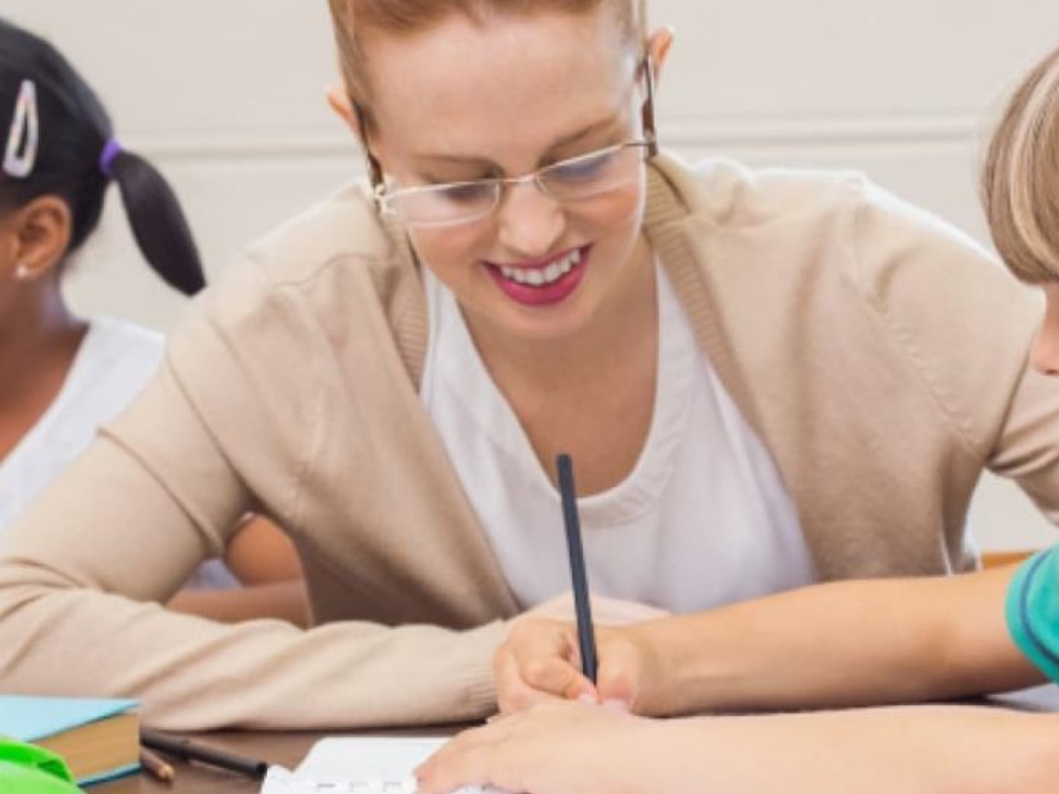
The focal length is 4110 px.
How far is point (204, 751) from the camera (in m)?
1.694
